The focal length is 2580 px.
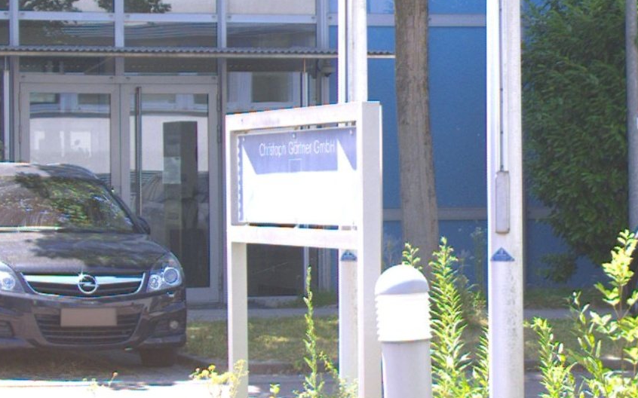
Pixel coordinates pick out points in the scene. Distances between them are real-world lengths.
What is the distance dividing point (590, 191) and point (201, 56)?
172 inches

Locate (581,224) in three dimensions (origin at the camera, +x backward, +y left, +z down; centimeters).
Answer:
(-2742, -277, 27)

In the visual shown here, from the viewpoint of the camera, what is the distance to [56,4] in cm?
3082

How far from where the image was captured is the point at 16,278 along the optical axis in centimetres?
1790

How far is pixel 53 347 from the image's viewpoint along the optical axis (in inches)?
704

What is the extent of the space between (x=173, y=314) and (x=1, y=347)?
1.21m

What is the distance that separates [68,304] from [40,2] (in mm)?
11218

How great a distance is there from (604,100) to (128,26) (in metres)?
8.65

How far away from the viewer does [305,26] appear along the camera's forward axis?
101 feet

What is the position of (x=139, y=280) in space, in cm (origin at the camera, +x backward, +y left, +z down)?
(-1791, 125, 56)

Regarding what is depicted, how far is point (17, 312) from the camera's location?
58.6ft

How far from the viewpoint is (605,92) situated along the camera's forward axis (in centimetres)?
2677

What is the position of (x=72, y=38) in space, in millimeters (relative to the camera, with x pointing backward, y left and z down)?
(-33354, 3193, -2059)

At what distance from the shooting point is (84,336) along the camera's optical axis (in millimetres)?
17989

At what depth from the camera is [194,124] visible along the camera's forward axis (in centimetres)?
3386

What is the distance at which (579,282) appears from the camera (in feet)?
90.2

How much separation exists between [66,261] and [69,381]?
3.02 feet

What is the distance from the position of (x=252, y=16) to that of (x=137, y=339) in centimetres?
1163
